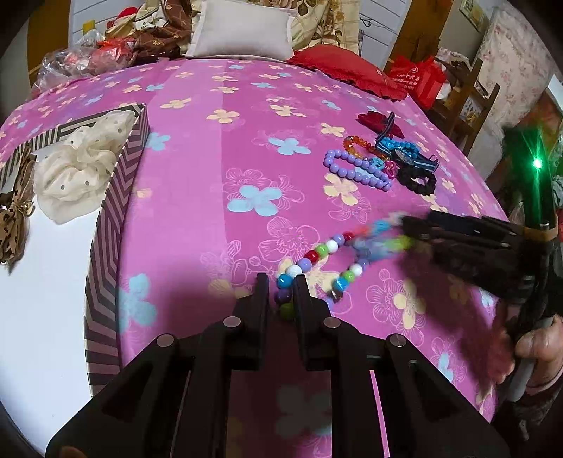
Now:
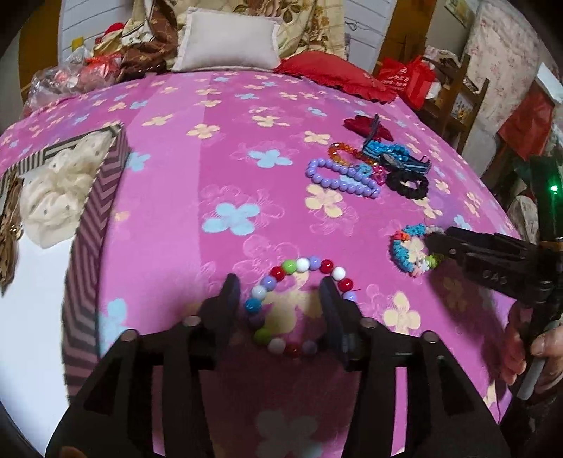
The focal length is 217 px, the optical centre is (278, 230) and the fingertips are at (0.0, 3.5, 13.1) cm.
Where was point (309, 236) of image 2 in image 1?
[328, 221]
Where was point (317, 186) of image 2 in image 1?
[334, 175]
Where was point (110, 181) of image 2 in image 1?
[133, 159]
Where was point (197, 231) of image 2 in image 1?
[222, 210]
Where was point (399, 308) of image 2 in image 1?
[408, 293]
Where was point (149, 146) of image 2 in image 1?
[168, 128]
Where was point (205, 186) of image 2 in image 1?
[228, 169]
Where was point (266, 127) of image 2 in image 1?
[284, 116]
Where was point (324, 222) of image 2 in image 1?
[341, 209]
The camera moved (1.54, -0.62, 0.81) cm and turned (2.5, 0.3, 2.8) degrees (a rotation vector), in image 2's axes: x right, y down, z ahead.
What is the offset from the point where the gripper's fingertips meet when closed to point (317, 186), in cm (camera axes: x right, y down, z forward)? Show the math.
In image 1: (334, 175)
Lens distortion: too large to triangulate
Depth by eye ≈ 20.3 cm
Right of the camera = (x - centre x) · depth / focal length = (317 - 278) · 20.3 / 217 = 3.6 cm
Down from the camera = (y - centre y) · depth / focal length = (186 - 230) · 20.3 / 217 = -4.1 cm
From the fingertips = (right, down, depth) - fingertips = (3.6, -4.1, 20.3) - (0.0, 3.5, 13.1) = (3.6, -7.6, 7.2) cm
Between the fingers? no
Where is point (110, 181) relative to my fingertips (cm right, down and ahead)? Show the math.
In image 1: (133, 159)
Lens distortion: too large to triangulate
Depth by eye ≈ 13.7 cm
Right of the camera ≈ -14.0 cm
Down from the camera ≈ -4.0 cm
From the fingertips = (right, down, depth) - fingertips = (-14.0, -4.0, 13.7) - (0.0, 3.5, 13.1) = (-14.0, -7.5, 0.6) cm
Between the fingers? no
